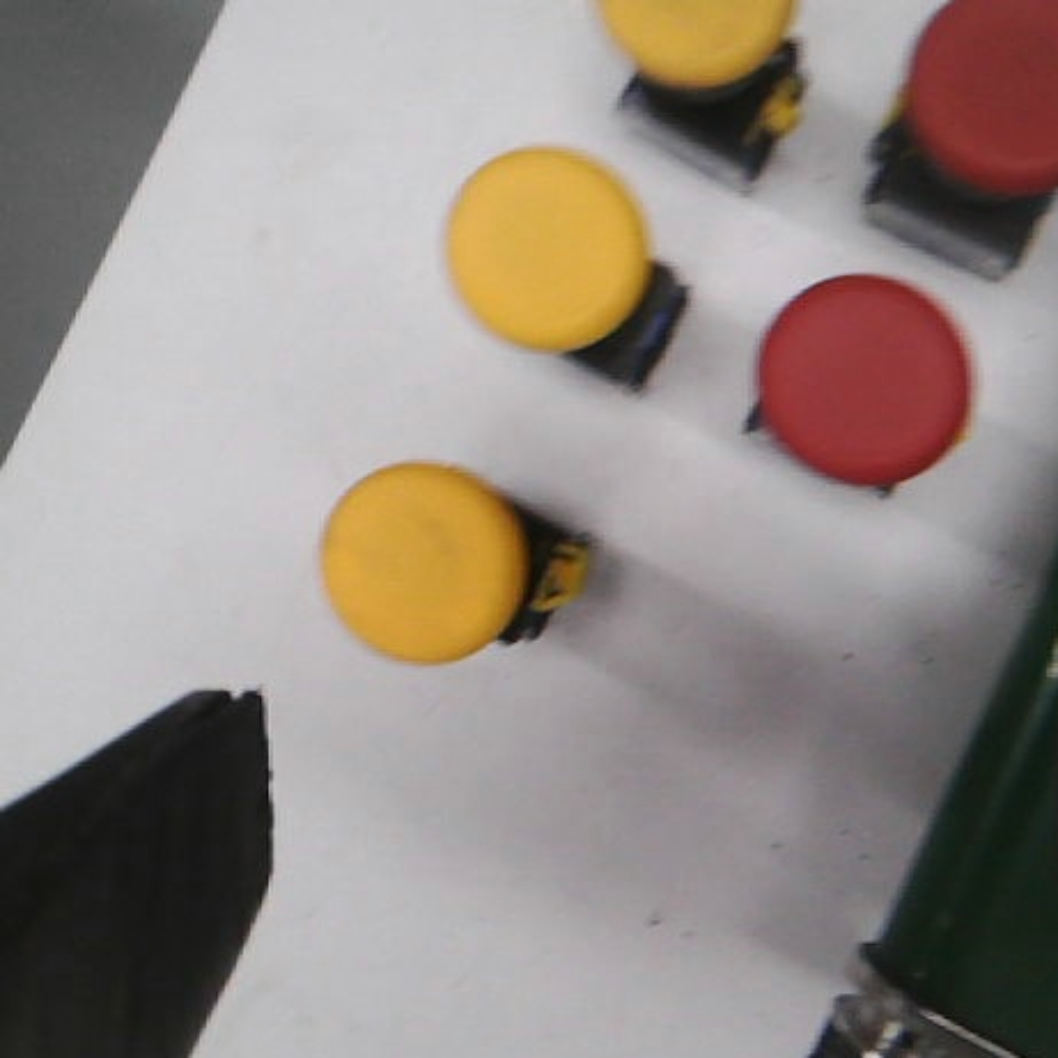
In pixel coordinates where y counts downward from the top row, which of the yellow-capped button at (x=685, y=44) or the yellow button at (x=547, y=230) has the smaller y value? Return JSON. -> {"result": "the yellow-capped button"}
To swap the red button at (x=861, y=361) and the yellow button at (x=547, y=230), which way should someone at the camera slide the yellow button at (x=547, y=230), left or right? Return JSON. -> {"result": "right"}
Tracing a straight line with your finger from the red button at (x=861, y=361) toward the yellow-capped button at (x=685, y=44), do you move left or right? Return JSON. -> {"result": "left"}
